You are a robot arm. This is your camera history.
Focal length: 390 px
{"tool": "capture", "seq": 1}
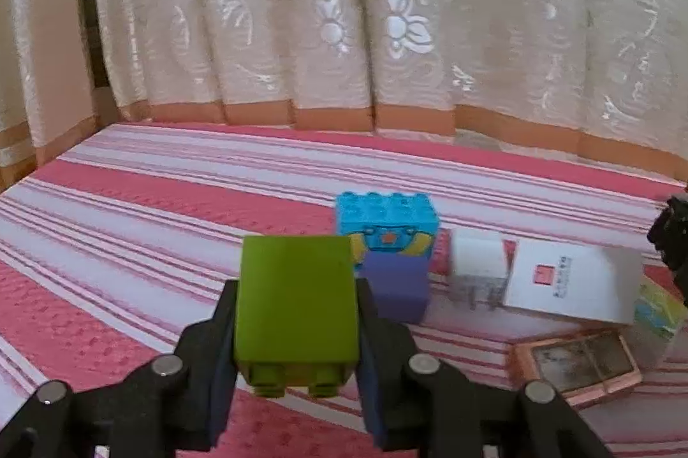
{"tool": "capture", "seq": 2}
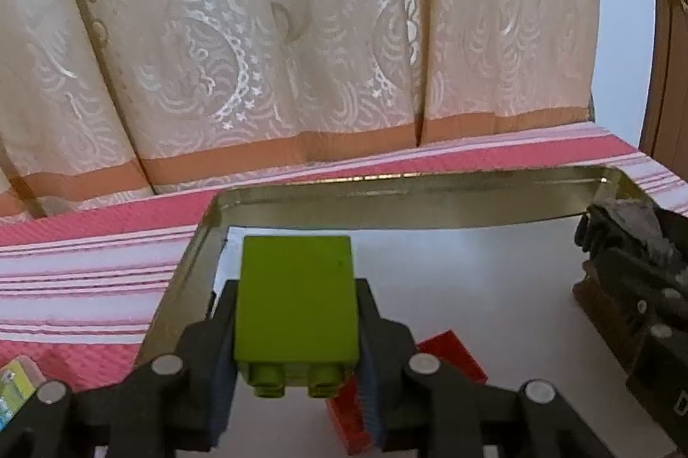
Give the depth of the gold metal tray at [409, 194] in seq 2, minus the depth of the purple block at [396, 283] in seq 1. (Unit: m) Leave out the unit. 0.04
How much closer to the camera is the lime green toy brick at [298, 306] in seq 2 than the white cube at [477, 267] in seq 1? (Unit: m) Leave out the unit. 0.11
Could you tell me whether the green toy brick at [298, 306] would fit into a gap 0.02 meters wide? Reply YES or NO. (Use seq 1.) NO
